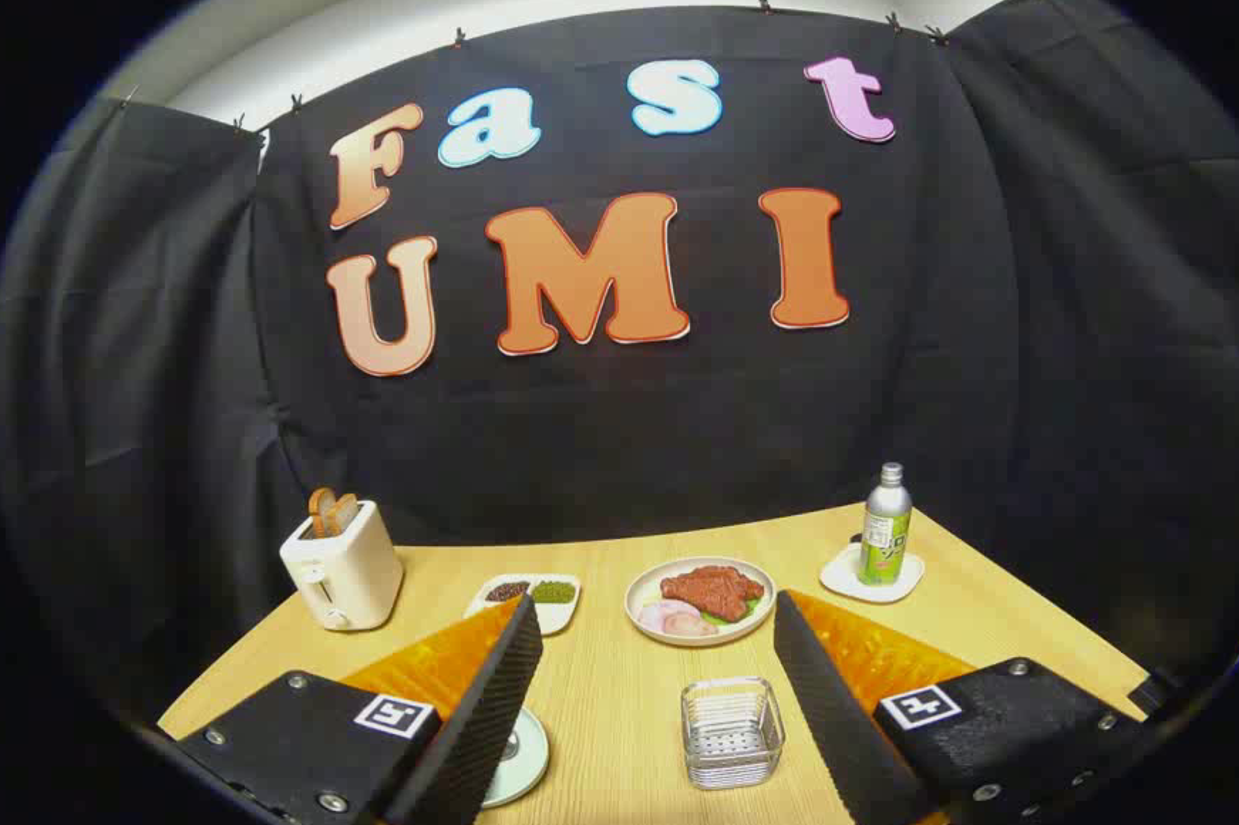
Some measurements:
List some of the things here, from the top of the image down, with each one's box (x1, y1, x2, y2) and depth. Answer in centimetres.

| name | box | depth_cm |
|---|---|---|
| pink letter | [804, 57, 895, 142] | 68.6 |
| light blue letter | [627, 60, 723, 137] | 71.3 |
| light blue letter | [438, 88, 542, 168] | 72.7 |
| orange letter | [330, 104, 422, 230] | 73.2 |
| orange letter | [760, 188, 849, 329] | 80.7 |
| orange letter | [486, 193, 690, 356] | 79.4 |
| orange letter | [327, 236, 438, 377] | 80.6 |
| green bottle | [859, 462, 912, 586] | 50.0 |
| white toaster | [279, 501, 404, 632] | 49.0 |
| white divided dish | [821, 543, 926, 603] | 57.1 |
| brown cooked meat | [661, 566, 764, 622] | 54.9 |

